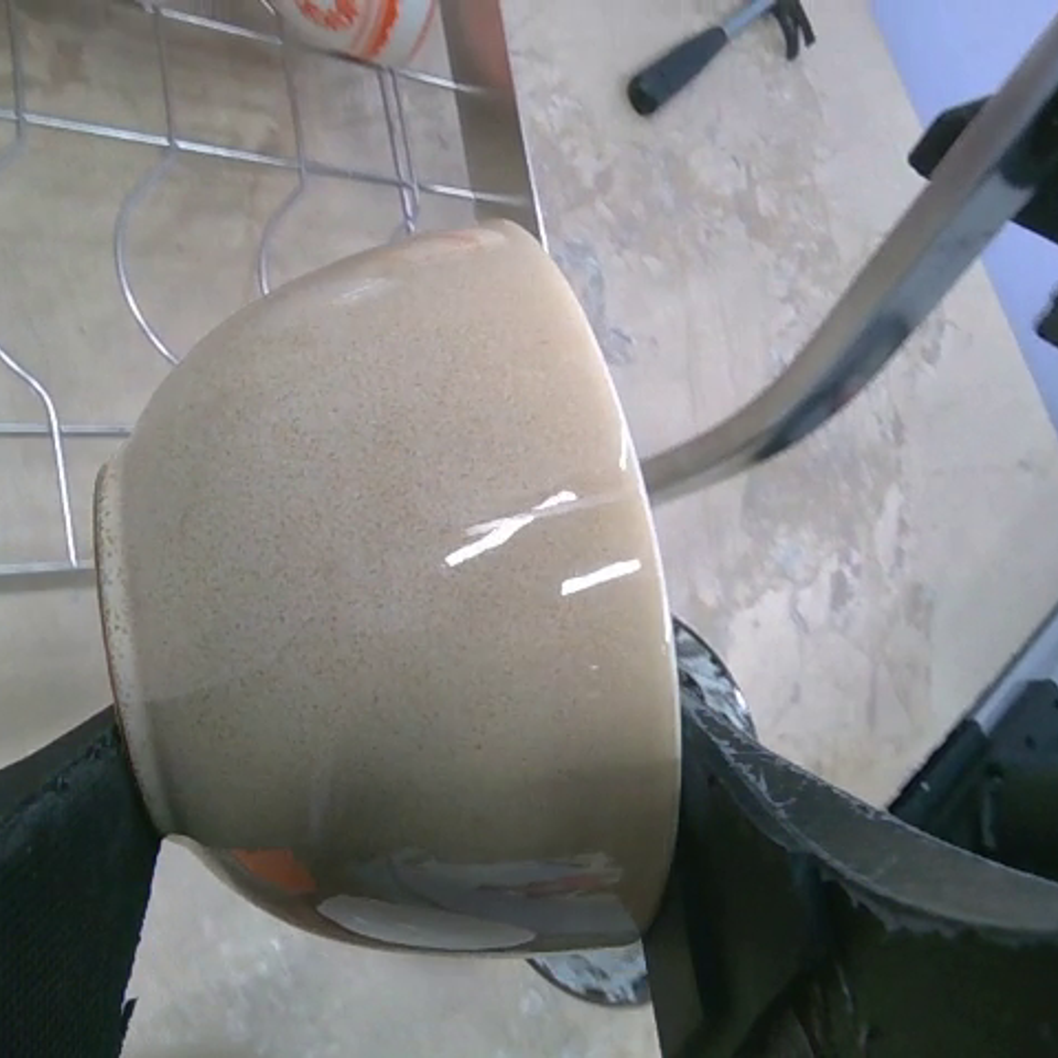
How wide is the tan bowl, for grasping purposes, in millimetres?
63 mm
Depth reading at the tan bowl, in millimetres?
102 mm
